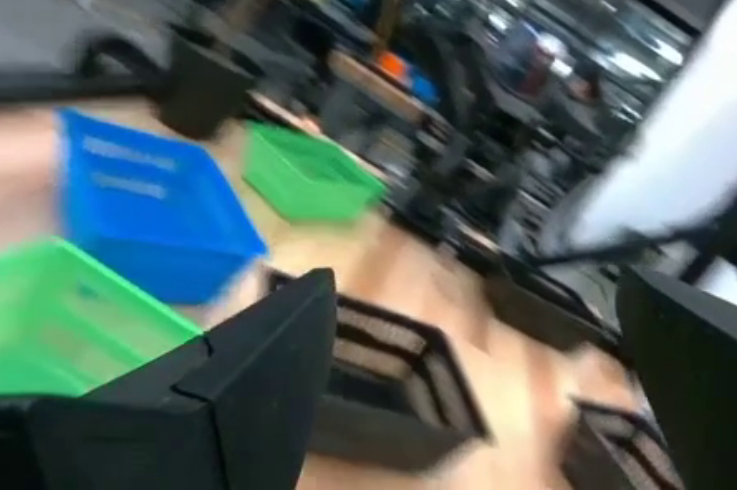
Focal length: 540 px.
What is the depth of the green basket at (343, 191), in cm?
64.2
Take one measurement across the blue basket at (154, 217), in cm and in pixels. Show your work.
Real size ≈ 14.3 cm
Opposite edges: (65, 147), (244, 267)
Size in the image = √((244 - 65)² + (267 - 147)²) = 216 px
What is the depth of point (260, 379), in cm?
7.0
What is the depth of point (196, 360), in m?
0.07
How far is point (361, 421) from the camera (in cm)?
30.9
